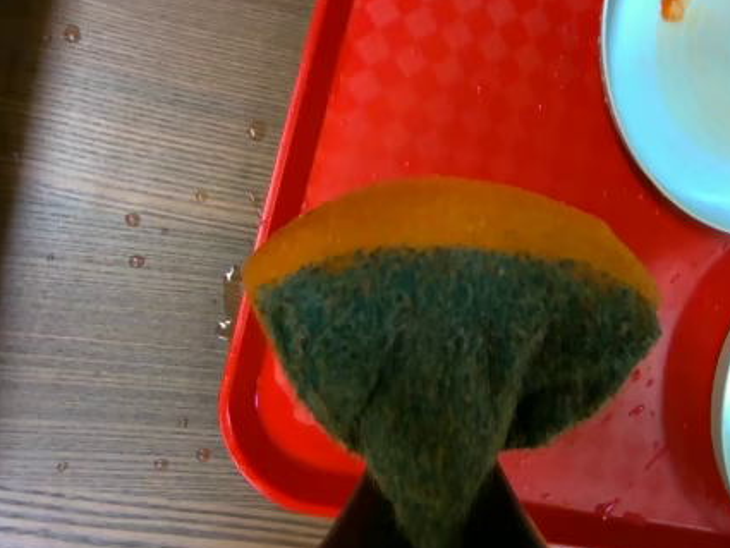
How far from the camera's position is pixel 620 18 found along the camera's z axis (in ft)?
0.782

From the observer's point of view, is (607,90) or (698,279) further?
(698,279)

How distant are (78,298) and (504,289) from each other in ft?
0.747

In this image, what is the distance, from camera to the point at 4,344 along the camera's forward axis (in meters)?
0.249

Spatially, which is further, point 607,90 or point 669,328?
point 669,328

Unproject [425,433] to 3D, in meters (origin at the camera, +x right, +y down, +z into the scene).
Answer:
(0.007, 0.019, 0.067)

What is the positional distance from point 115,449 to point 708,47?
0.328m

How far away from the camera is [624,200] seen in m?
0.258

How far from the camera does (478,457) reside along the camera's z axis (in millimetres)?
66

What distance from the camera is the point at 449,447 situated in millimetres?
66

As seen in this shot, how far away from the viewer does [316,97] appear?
9.71 inches

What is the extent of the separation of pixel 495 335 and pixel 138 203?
21.6cm

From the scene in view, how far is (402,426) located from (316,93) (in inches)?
8.04

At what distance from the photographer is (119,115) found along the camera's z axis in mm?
248

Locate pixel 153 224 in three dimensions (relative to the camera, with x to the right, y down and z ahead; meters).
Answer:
(-0.089, -0.021, 0.251)

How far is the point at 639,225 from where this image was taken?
259mm

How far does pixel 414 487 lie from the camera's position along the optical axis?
0.233 feet

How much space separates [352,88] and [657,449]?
22.9 cm

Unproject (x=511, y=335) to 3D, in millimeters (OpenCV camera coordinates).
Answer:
(18, 8, 68)

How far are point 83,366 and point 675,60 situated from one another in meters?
0.302
